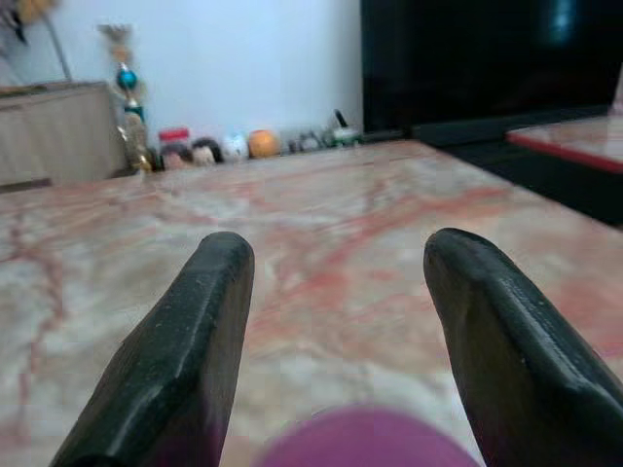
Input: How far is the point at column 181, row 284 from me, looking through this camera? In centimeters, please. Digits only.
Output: 7.3
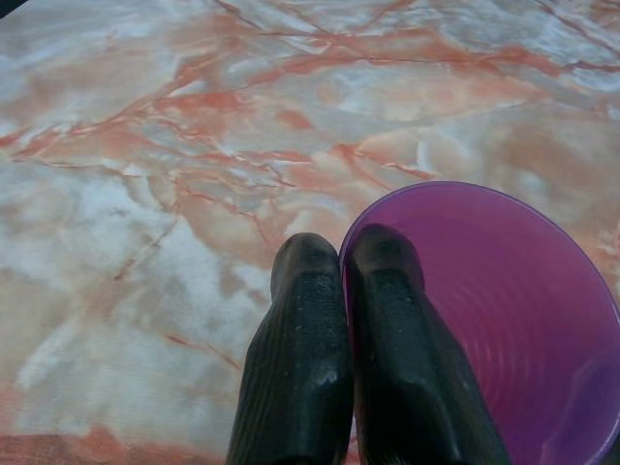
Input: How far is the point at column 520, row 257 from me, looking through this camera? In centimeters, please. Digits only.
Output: 12.1
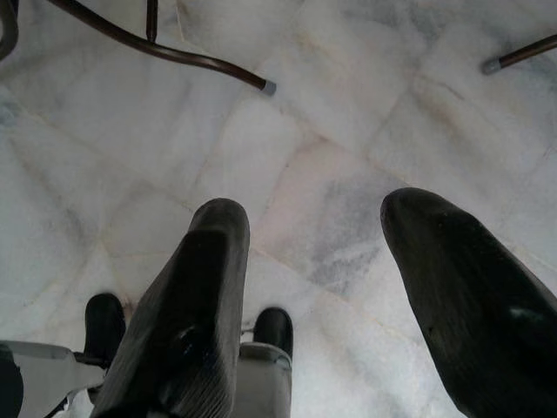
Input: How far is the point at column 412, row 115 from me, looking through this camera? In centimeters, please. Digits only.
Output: 68.2
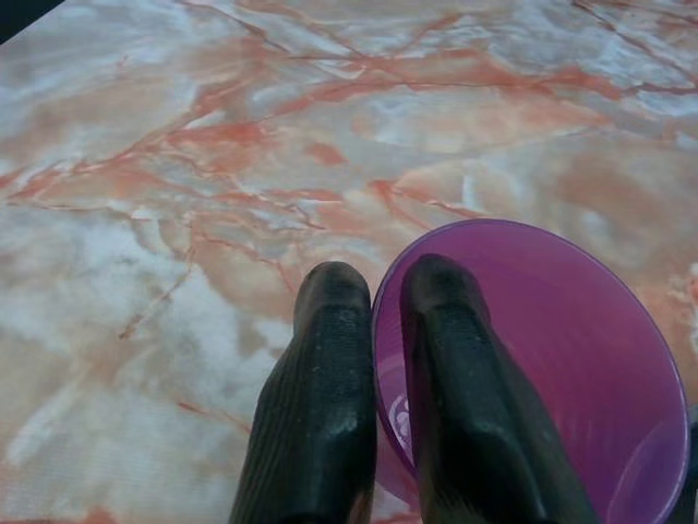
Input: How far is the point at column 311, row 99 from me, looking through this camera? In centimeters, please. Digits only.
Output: 32.5
